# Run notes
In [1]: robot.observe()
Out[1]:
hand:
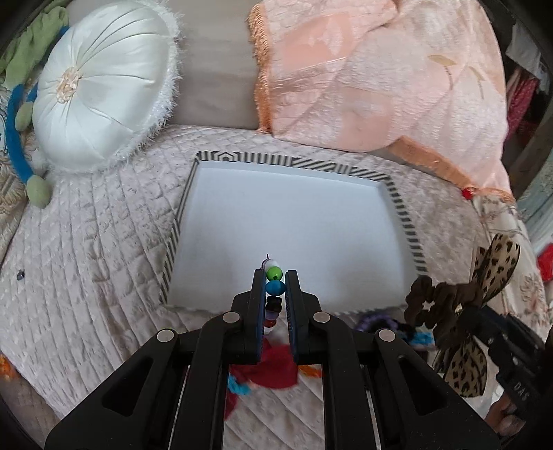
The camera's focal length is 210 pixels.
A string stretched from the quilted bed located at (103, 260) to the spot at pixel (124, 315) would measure 9 centimetres.
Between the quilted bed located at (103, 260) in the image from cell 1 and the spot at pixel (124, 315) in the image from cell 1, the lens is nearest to the spot at pixel (124, 315) in the image from cell 1.
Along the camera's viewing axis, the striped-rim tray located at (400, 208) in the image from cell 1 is 31 centimetres out.
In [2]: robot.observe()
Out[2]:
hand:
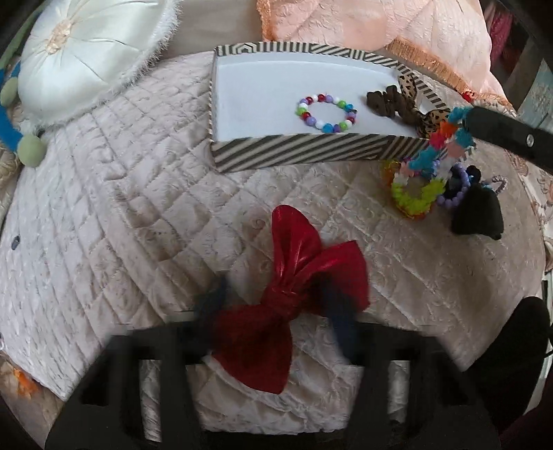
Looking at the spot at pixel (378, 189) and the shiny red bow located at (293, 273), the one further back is the spot at pixel (378, 189).
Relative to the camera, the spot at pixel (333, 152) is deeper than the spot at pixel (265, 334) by 6 centimetres.
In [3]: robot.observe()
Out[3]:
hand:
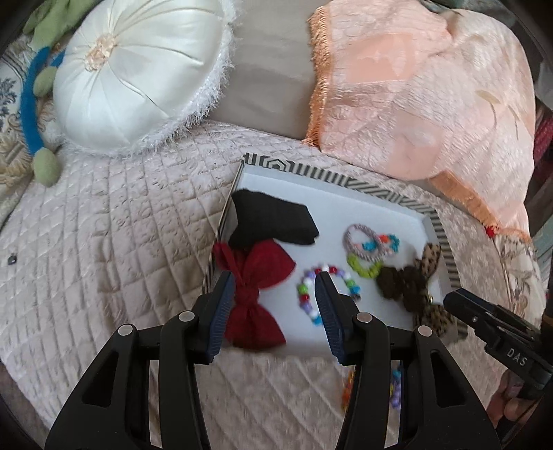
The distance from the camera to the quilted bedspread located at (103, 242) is 19 centimetres.
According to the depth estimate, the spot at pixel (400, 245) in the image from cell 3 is 27 centimetres from the camera.
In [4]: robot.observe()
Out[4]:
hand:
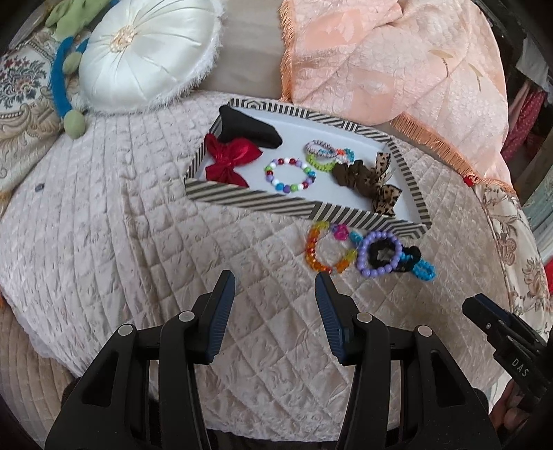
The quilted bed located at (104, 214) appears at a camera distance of 20 centimetres.
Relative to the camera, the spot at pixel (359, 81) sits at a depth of 38 centimetres.
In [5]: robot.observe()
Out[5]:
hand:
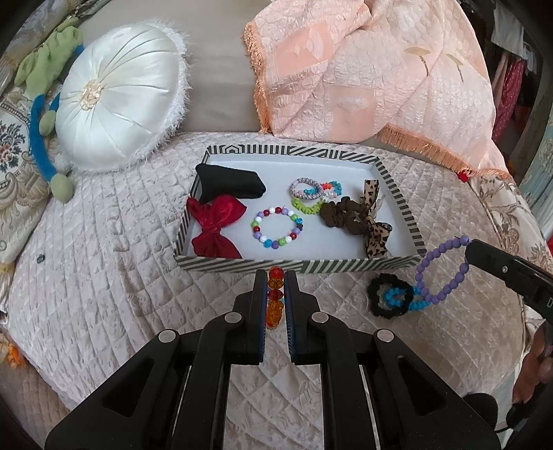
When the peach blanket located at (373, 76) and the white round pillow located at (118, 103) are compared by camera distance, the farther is the peach blanket.
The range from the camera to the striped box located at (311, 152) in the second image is 16 centimetres.
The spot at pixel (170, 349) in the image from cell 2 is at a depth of 6 centimetres.
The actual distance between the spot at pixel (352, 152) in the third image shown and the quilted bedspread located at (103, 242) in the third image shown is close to 42 centimetres.
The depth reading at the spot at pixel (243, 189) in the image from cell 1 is 31 centimetres.
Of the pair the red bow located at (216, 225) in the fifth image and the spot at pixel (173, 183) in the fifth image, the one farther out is the spot at pixel (173, 183) in the fifth image.
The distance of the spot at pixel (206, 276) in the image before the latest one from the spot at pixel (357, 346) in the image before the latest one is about 16 centimetres.
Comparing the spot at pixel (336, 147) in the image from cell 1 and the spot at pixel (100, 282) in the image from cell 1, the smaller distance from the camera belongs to the spot at pixel (100, 282) in the image from cell 1.
